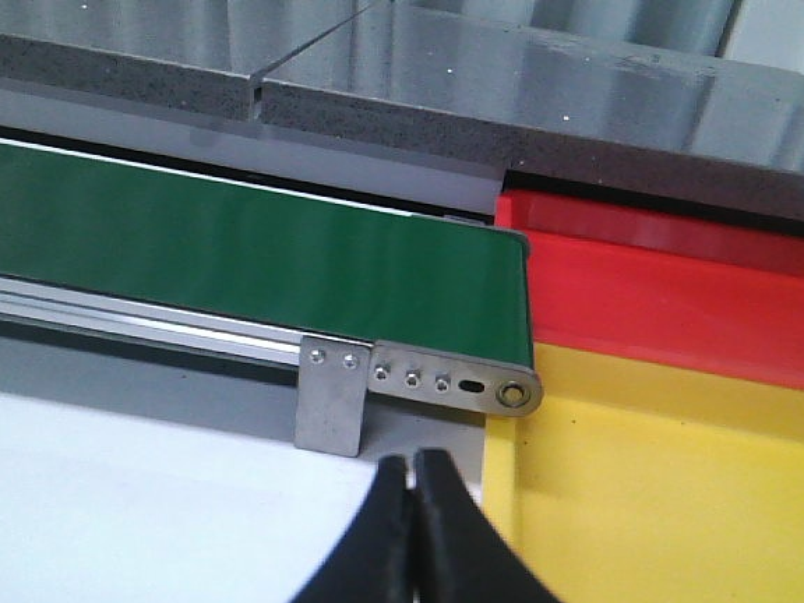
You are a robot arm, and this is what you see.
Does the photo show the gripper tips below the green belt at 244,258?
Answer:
Yes.
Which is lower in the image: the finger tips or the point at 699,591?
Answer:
The point at 699,591 is lower in the image.
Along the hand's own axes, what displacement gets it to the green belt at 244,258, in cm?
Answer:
You'd move 9.2 centimeters left, 2.8 centimeters down and 25.7 centimeters forward.
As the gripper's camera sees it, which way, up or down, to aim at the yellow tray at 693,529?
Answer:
Move the hand down.
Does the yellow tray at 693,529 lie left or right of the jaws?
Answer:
Should be right.
